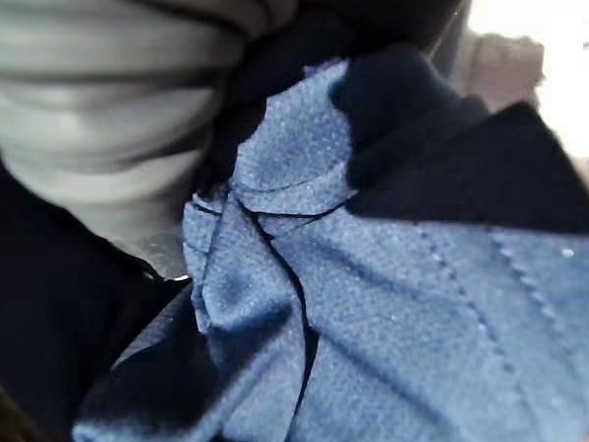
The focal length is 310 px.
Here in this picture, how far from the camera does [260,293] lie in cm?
6.5

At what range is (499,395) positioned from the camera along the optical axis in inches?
2.54

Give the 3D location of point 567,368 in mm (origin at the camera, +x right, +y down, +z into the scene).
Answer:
(56, 30, 64)

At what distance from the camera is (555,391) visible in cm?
6.4

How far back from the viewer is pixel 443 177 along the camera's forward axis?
0.071 metres

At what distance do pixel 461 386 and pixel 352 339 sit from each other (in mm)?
26

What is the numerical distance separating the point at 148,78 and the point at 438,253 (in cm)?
7.0

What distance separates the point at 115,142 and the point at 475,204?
0.267ft

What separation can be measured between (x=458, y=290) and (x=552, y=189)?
0.093ft

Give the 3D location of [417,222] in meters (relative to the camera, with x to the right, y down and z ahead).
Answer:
(0.027, 0.000, 0.069)

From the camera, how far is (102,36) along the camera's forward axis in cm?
5.2

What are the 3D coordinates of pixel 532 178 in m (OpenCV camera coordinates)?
(0.050, -0.009, 0.068)

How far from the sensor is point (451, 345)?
68 millimetres

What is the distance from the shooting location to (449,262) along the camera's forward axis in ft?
0.224

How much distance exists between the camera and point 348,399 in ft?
0.211

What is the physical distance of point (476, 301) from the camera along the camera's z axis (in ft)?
0.221

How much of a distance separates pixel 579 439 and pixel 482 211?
6.0 cm
